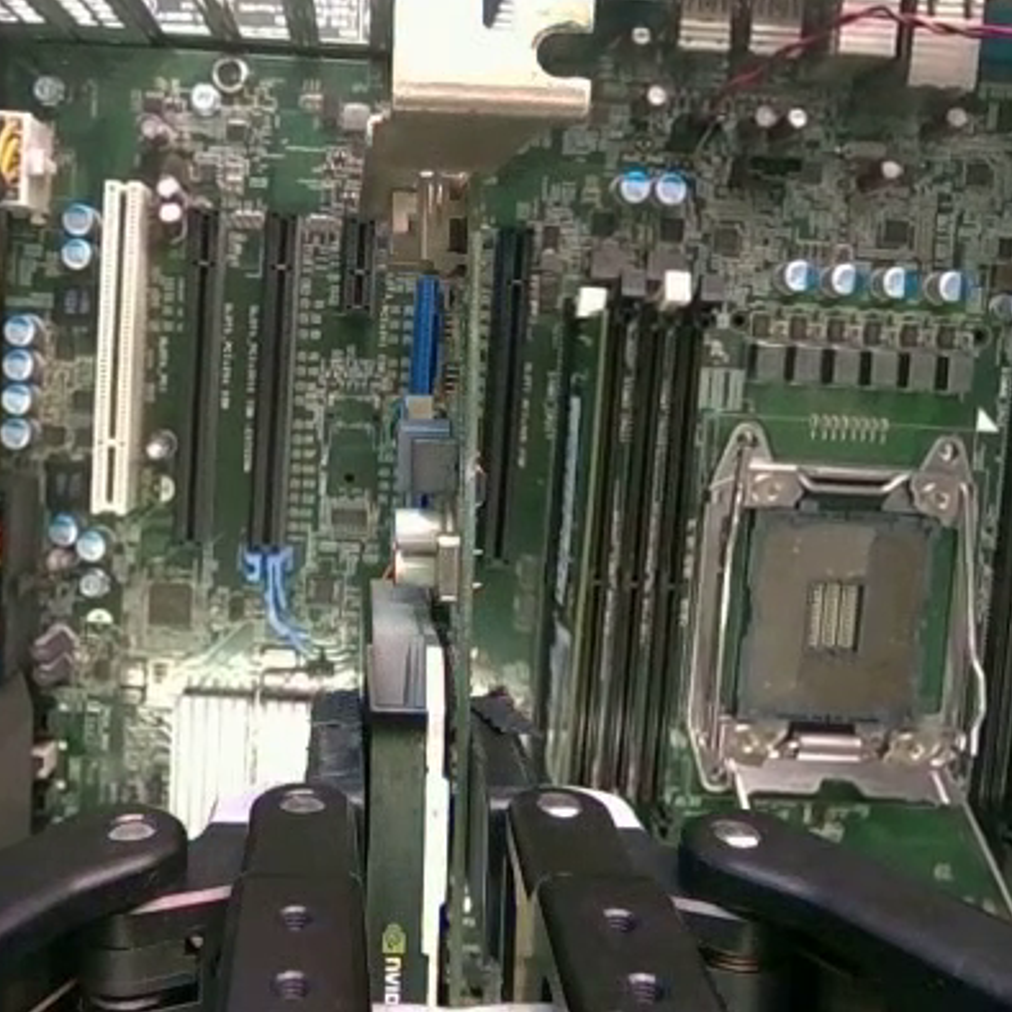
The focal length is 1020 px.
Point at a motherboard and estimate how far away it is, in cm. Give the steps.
Pixel: (797, 366)
Edges: (544, 767), (611, 46)
Size in pixels = √((611 − 544)² + (767 − 46)²) = 724 px
True size ≈ 19.4 cm
Distance = focal length × true size ÷ size in pixels = 1020 × 19.4 ÷ 724 = 27.3 cm
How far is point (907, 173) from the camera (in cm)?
26.9
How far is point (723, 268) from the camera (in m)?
0.271
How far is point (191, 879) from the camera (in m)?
0.097
